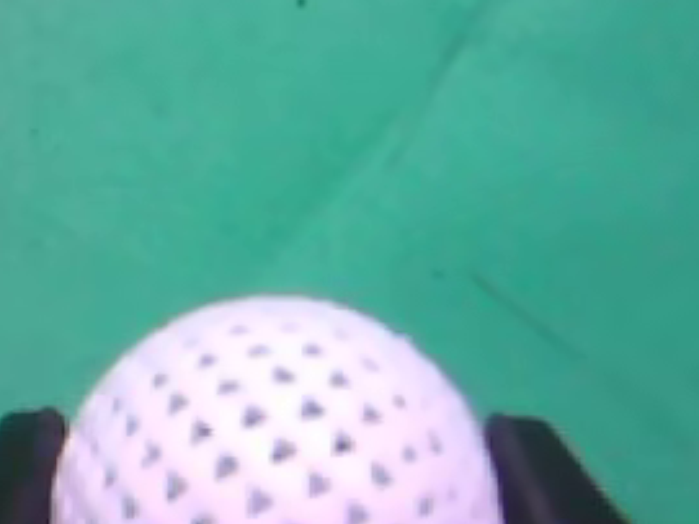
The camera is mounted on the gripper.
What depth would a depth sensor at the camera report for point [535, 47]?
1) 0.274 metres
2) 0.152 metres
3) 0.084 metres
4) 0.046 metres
2
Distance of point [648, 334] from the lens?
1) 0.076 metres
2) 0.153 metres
2
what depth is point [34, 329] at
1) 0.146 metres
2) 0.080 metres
1
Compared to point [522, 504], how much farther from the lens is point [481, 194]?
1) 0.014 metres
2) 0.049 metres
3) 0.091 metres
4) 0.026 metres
2
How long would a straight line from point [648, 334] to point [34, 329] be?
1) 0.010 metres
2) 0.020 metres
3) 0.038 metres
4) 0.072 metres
4
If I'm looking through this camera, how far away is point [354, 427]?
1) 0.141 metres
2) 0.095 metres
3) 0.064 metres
2
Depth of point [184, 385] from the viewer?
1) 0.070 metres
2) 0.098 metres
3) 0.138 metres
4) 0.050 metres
2
